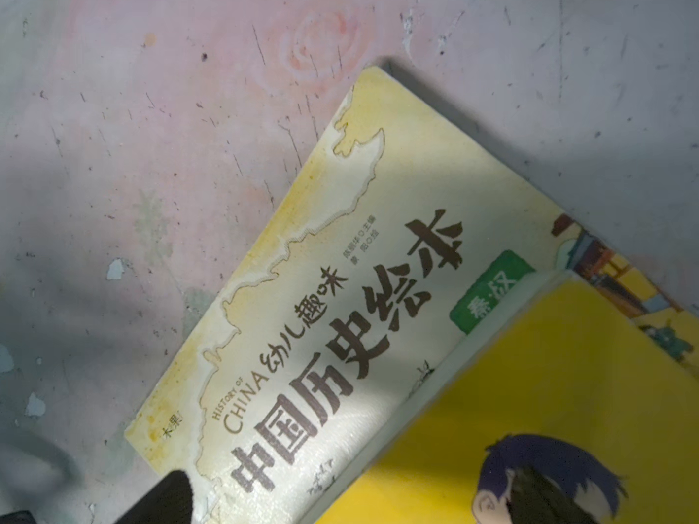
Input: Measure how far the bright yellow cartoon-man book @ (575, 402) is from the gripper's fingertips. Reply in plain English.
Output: The separation between the fingertips and the bright yellow cartoon-man book @ (575, 402) measures 7.1cm.
